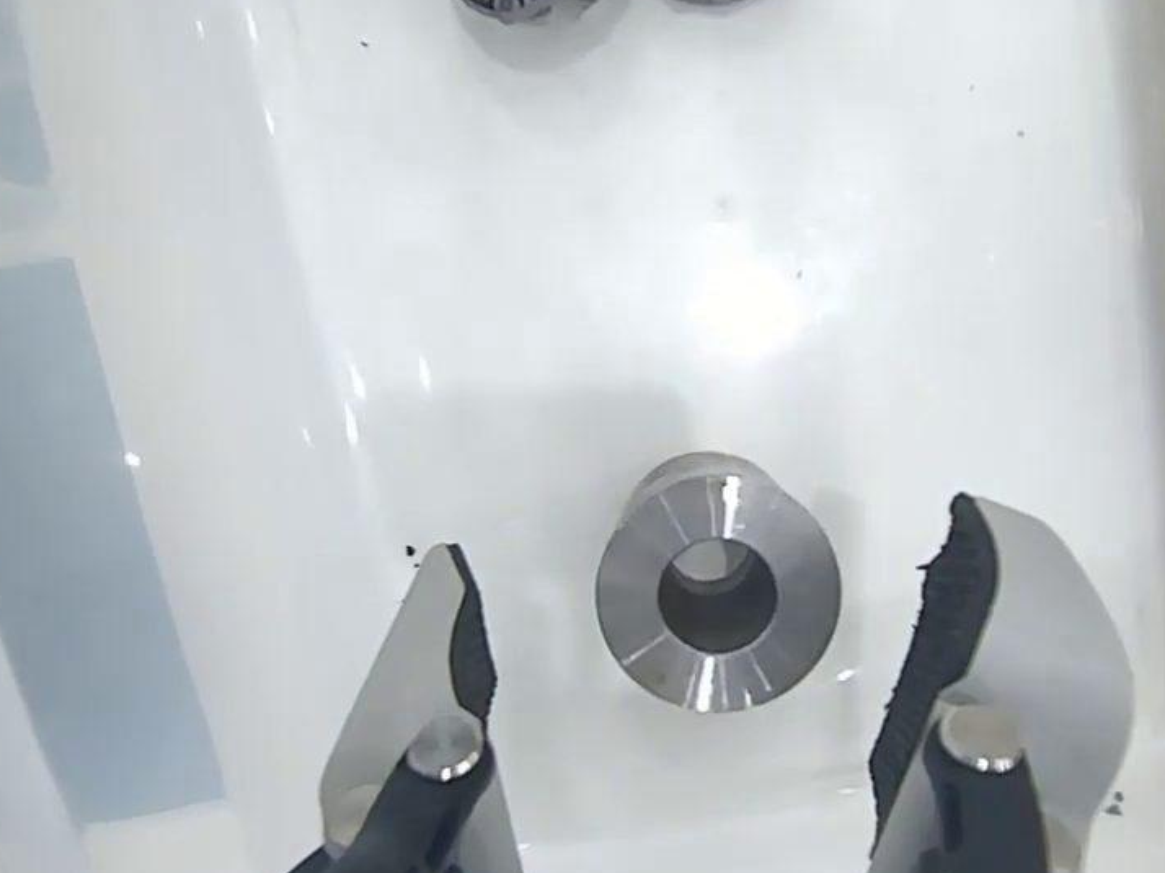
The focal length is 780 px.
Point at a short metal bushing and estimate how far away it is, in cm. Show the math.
Pixel: (717, 604)
Endpoints: (621, 509), (808, 672)
Size in the image = √((808 - 621)² + (672 - 509)²) = 248 px
True size ≈ 3.8 cm
Depth = focal length × true size / size in the image = 780 × 3.8 / 248 = 12.0 cm
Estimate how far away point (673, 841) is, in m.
0.182
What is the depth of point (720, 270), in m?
0.156
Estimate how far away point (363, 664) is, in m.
0.173
